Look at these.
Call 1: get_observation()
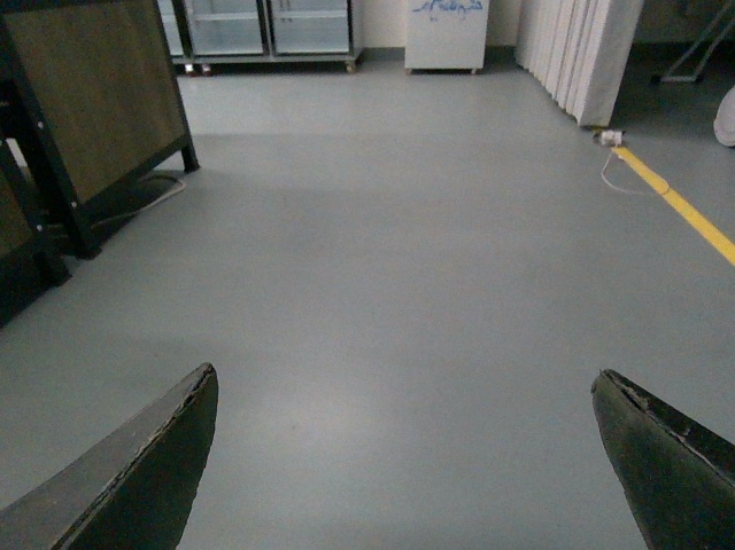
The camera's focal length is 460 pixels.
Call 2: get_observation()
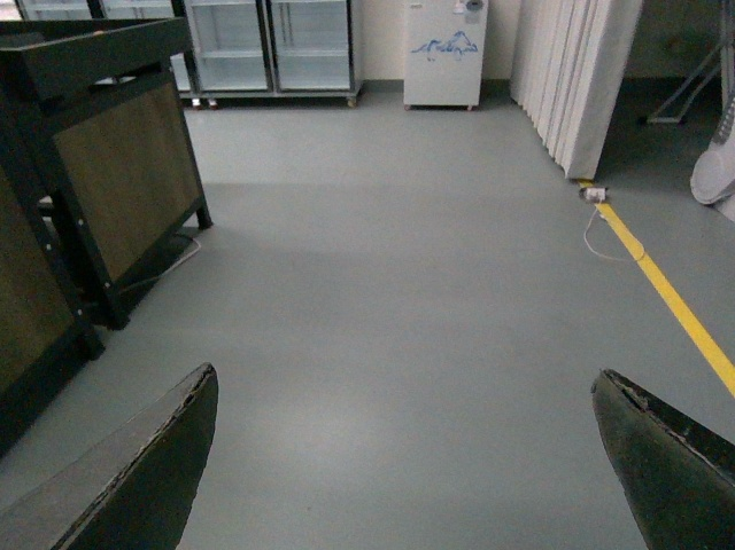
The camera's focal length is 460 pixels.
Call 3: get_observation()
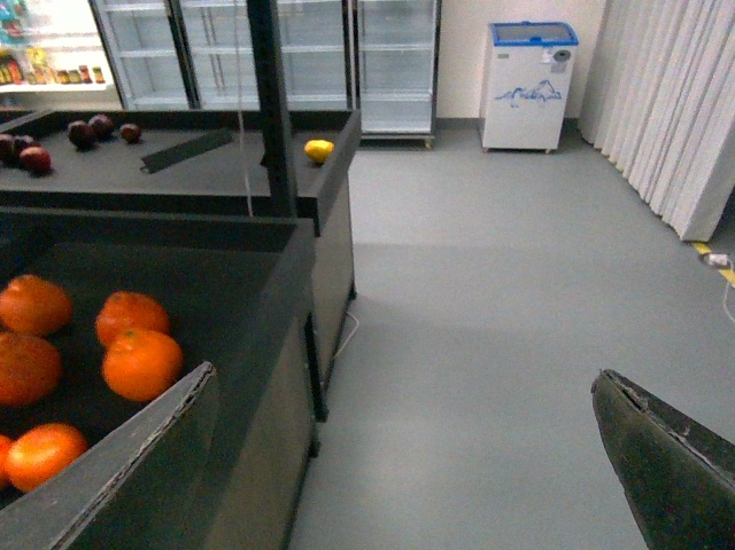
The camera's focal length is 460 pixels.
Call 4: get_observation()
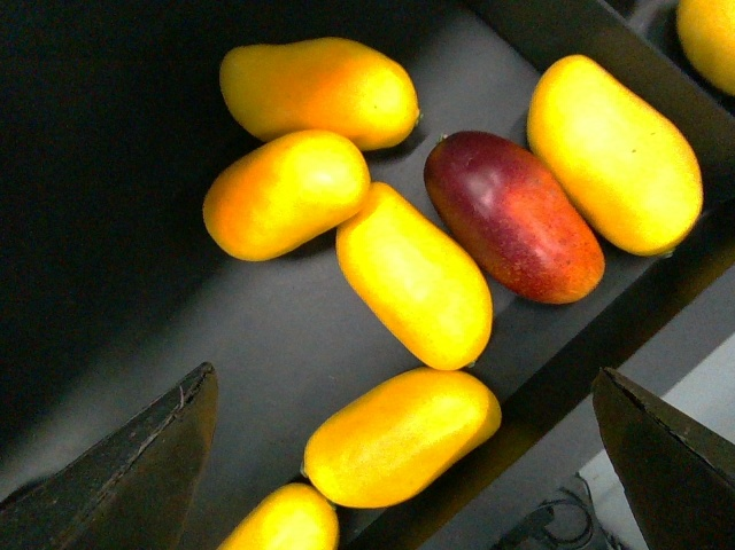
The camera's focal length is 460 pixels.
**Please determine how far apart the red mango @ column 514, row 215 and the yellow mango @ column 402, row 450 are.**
~136 mm

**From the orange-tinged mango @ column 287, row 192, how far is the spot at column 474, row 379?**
~145 mm

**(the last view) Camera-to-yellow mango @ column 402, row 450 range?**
~244 mm

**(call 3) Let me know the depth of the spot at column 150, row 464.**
~73 mm

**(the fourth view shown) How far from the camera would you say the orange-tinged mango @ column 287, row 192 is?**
~227 mm

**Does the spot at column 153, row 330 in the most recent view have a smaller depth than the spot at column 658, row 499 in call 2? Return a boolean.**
False

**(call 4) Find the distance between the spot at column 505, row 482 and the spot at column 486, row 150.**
~165 mm

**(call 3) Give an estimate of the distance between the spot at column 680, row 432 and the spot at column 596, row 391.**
~22 mm

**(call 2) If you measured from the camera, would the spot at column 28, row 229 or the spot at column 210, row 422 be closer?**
The spot at column 210, row 422

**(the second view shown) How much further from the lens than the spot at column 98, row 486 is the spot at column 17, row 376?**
~869 mm

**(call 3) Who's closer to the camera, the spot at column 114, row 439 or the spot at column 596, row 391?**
The spot at column 114, row 439

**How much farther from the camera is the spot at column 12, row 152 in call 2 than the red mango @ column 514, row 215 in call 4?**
680 mm

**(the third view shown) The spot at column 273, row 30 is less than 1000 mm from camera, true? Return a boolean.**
True

